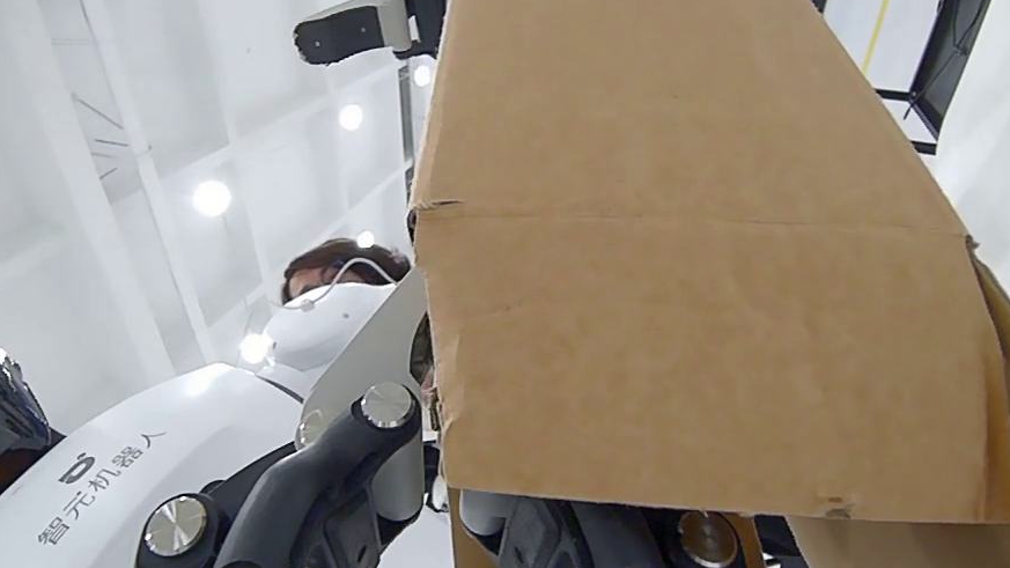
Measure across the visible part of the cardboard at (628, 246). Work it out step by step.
Actual size ≈ 7.2 cm
Opposite edges: (417, 246), (967, 246)
Size in the image = 967 - 417 = 550 px
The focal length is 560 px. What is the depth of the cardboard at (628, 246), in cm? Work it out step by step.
Depth = focal length × actual size / size in the image = 560 × 7.2 / 550 = 7.3 cm
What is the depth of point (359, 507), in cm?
8.6
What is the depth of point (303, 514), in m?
0.075
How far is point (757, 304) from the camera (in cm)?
6.7
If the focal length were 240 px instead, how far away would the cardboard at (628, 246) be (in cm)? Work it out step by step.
Depth = focal length × actual size / size in the image = 240 × 7.2 / 550 = 3.1 cm
